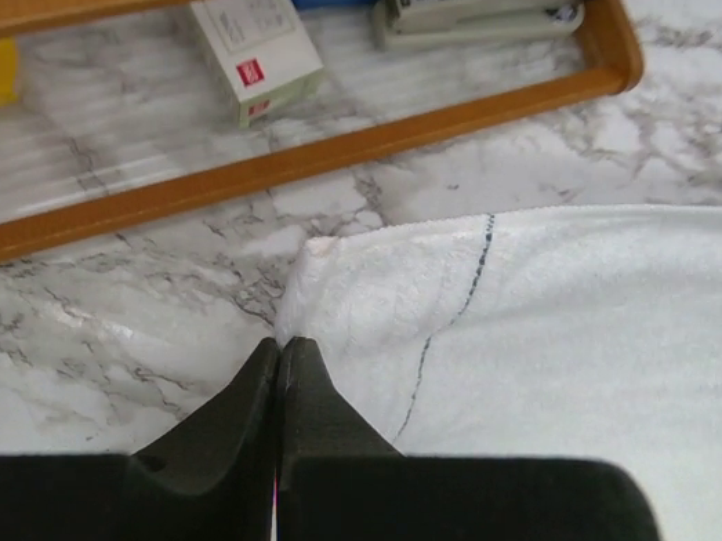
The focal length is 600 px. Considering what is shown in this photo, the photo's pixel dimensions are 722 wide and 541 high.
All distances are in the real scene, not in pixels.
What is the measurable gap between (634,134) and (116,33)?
36.4cm

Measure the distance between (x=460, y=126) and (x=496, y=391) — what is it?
7.42 inches

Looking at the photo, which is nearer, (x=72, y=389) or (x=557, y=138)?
(x=72, y=389)

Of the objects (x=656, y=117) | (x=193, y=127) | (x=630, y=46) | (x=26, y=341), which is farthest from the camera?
(x=656, y=117)

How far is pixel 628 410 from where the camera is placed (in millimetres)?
286

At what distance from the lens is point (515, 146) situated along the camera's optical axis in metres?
0.42

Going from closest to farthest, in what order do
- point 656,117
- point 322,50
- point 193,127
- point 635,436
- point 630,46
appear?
point 635,436, point 193,127, point 322,50, point 630,46, point 656,117

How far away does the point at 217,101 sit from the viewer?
36.3cm

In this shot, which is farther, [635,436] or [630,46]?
[630,46]

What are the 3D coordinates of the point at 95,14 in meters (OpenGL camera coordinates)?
(-0.092, 0.088, -0.199)

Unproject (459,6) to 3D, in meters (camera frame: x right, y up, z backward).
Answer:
(0.058, 0.159, -0.365)

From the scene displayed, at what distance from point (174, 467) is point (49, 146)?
0.32 metres

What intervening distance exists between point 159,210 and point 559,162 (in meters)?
0.28

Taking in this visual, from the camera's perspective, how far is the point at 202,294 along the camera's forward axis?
346 millimetres

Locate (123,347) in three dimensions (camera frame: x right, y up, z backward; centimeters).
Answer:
(-13.5, -4.3, -32.9)

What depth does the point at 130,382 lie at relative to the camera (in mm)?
327

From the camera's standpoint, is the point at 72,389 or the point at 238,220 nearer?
the point at 72,389

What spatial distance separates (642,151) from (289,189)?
0.27 metres

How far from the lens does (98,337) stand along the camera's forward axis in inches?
12.84

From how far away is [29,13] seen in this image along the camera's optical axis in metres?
0.19

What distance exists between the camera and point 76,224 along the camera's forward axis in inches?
12.06

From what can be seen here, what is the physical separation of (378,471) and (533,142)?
0.42 meters

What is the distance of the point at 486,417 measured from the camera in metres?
0.26
